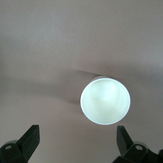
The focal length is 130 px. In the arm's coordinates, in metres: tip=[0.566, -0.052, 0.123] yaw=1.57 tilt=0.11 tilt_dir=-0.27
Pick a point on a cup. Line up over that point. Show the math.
Cup: pixel (105, 100)
Spot straight below the gripper: (83, 99)
Error right in the image ~ 0.047 m
Error up in the image ~ 0.000 m
Image right, in the arm's axes = (cos(yaw), sin(yaw)) = (cos(1.57), sin(1.57)) = (0.001, 1.000)
Image up, in the arm's axes = (-sin(yaw), cos(yaw)) = (-1.000, 0.001)
Move = error right * image right + error up * image up = 0.047 * (0.001, 1.000) + 0.000 * (-1.000, 0.001) = (0.000, 0.047) m
New position = tip + move = (0.566, -0.052) + (0.000, 0.047) = (0.566, -0.005) m
Length of the move = sqrt(0.000**2 + 0.047**2) = 0.047 m
Lined up to begin with (within 0.02 m)? 0.047 >= 0.02, so no
